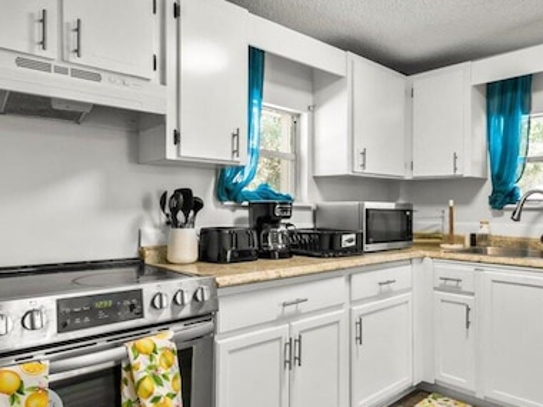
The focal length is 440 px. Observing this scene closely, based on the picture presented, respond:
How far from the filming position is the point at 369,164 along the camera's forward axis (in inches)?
118

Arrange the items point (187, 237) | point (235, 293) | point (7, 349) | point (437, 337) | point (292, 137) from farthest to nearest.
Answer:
point (292, 137) → point (437, 337) → point (187, 237) → point (235, 293) → point (7, 349)

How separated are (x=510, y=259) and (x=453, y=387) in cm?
90

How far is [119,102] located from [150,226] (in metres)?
0.72

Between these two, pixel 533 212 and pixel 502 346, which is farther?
pixel 533 212

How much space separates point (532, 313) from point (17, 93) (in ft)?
8.50

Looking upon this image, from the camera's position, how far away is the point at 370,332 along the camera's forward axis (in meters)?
2.40

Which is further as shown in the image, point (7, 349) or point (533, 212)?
point (533, 212)

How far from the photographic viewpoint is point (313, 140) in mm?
3106

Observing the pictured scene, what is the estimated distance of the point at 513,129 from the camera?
9.59ft

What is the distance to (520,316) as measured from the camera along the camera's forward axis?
2255 millimetres

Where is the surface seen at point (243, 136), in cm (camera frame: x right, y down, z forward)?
(-13, -35, 233)

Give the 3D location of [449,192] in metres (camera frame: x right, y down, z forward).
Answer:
(1.44, -0.09, 3.36)

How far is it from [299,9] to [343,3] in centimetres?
27

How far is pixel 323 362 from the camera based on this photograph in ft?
7.09

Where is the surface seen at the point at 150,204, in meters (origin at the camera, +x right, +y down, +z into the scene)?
(-0.61, 0.01, 2.36)

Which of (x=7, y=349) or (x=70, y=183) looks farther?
(x=70, y=183)

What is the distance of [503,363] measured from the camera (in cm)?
233

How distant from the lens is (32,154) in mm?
2057

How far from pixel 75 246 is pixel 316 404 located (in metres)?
1.36

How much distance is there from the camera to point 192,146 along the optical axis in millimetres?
2139

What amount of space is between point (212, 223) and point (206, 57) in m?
0.91

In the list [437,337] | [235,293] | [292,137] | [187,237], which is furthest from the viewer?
[292,137]
